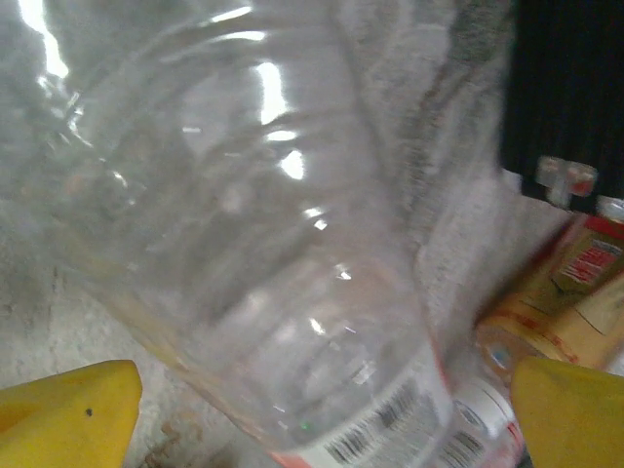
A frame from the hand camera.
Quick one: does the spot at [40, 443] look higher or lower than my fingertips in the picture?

Lower

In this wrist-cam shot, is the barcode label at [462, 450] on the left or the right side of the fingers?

Right

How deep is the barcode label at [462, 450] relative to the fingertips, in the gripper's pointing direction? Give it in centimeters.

7.9 cm

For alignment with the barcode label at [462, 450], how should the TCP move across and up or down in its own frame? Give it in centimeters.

8.4 cm right / 14.0 cm down

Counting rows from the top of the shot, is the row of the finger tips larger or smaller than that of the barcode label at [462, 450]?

Smaller

